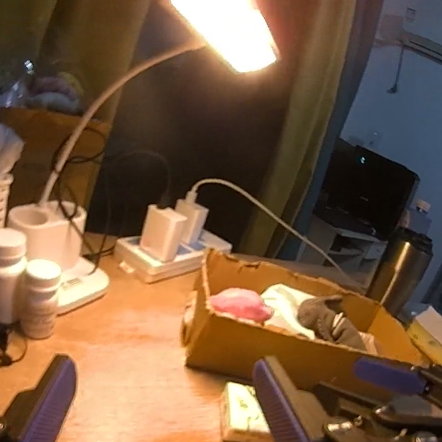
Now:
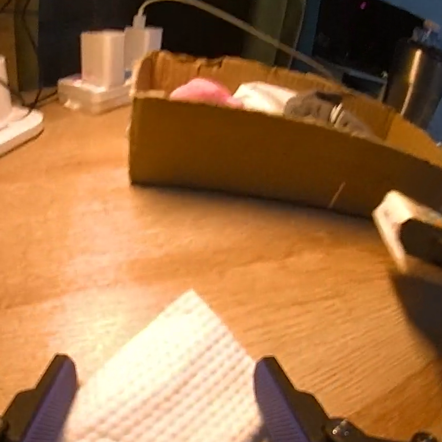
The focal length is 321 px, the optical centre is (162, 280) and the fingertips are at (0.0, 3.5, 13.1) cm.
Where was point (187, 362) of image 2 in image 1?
out of view
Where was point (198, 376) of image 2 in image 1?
out of view
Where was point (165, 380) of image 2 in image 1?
out of view
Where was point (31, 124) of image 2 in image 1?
[100, 285]
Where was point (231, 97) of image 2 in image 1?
[262, 300]
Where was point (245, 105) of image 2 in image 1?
[272, 309]
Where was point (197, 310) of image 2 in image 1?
out of view
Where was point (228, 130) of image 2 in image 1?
[261, 342]
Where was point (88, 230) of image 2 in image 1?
[159, 402]
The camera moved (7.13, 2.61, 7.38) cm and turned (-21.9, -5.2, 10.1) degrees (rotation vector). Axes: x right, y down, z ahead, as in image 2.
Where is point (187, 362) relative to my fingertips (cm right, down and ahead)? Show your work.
Match in image 1: out of view, so can't triangulate
Estimated depth ≈ 11.9 cm
Right of the camera = (x - centre x) · depth / focal length = (187 - 162) · 11.9 / 321 = 0.9 cm
Down from the camera = (y - centre y) · depth / focal length = (362 - 280) · 11.9 / 321 = 3.0 cm
From the fingertips = (right, down, depth) - fingertips = (0.9, 3.0, 11.9) - (0.0, 3.5, 13.1) = (0.9, -0.5, -1.2) cm
Between the fingers? yes
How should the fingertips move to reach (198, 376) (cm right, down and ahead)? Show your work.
Match in image 1: out of view, so can't triangulate
Estimated depth ≈ 11.8 cm
Right of the camera = (x - centre x) · depth / focal length = (198 - 162) · 11.8 / 321 = 1.3 cm
Down from the camera = (y - centre y) · depth / focal length = (376 - 280) · 11.8 / 321 = 3.5 cm
From the fingertips = (right, down, depth) - fingertips = (1.3, 3.5, 11.8) - (0.0, 3.5, 13.1) = (1.3, 0.0, -1.3) cm
Between the fingers? yes
